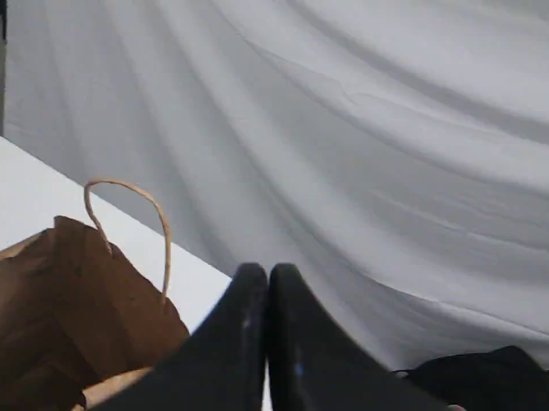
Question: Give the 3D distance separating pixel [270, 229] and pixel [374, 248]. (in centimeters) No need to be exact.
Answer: about 32 centimeters

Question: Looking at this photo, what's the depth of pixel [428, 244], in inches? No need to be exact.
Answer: about 49 inches

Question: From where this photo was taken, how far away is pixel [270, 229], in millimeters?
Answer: about 1499 millimeters

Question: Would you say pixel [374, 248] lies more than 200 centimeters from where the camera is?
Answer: no

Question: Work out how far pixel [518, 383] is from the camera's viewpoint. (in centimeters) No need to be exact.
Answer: about 132 centimeters

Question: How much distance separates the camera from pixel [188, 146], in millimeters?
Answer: about 1405 millimeters

